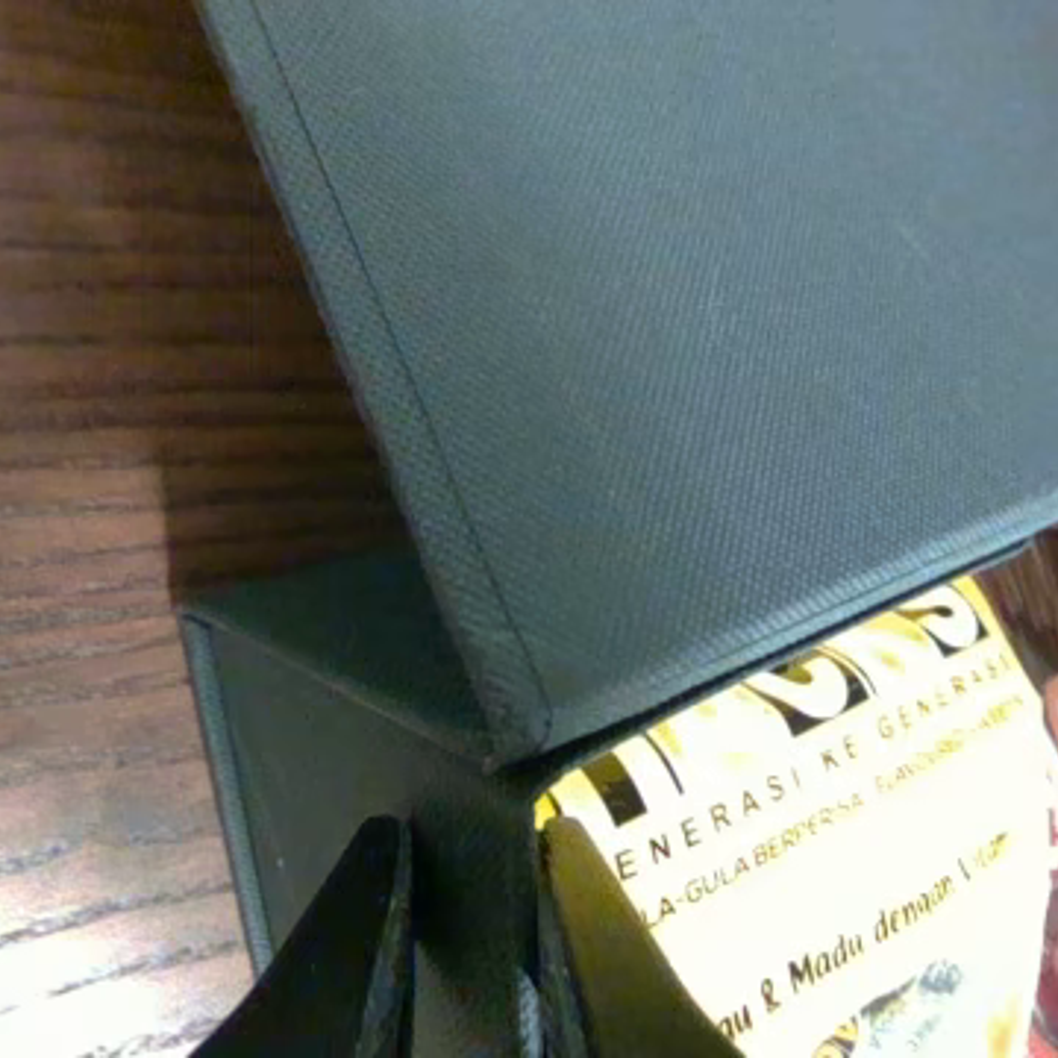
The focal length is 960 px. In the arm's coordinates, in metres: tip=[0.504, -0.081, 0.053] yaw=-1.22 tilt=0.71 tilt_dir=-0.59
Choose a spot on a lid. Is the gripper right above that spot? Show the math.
Lid: pixel (806, 280)
Going straight down, the gripper lands at: (321, 785)
Error right in the picture ≈ 0.035 m
Error up in the picture ≈ 0.060 m
Picture right, in the arm's axes = (cos(yaw), sin(yaw)) = (cos(-1.22), sin(-1.22)) = (0.344, -0.939)
Picture up, in the arm's axes = (-sin(yaw), cos(yaw)) = (0.939, 0.344)
Move = error right × picture right + error up × picture up = 0.035 × (0.344, -0.939) + 0.060 × (0.939, 0.344) = (0.068, -0.012) m
New position = tip + move = (0.504, -0.081) + (0.068, -0.012) = (0.572, -0.093) m
Distance to move = √(0.068² + (-0.012)²) = 0.069 m
Lined up (within 0.02 m)? 0.069 ≥ 0.02, so no
